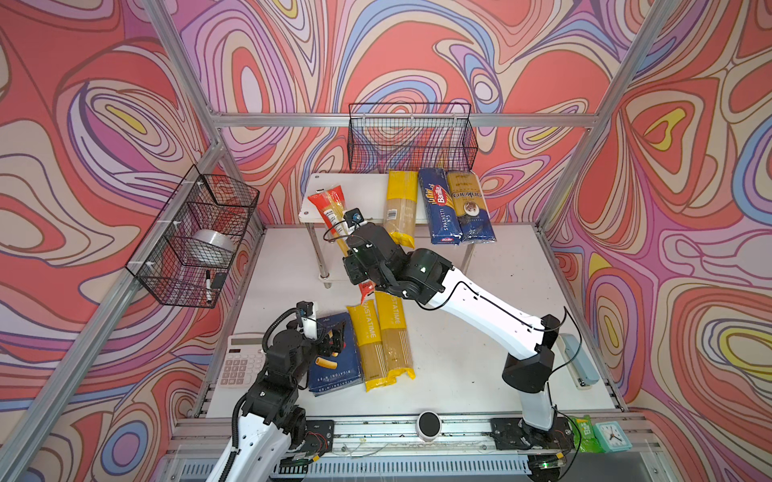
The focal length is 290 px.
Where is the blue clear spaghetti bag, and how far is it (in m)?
(476, 227), 0.706 m
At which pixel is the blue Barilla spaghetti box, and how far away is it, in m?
(445, 228), 0.691 m
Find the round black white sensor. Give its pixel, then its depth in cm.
(429, 423), 72.4 cm
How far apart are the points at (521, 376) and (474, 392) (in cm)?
39.9
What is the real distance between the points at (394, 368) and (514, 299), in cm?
49.0
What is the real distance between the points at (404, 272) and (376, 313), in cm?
51.0
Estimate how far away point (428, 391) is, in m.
0.82
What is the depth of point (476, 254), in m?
1.15
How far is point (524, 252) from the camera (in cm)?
116.6
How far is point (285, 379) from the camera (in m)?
0.58
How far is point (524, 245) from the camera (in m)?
1.18
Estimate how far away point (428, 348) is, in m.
0.90
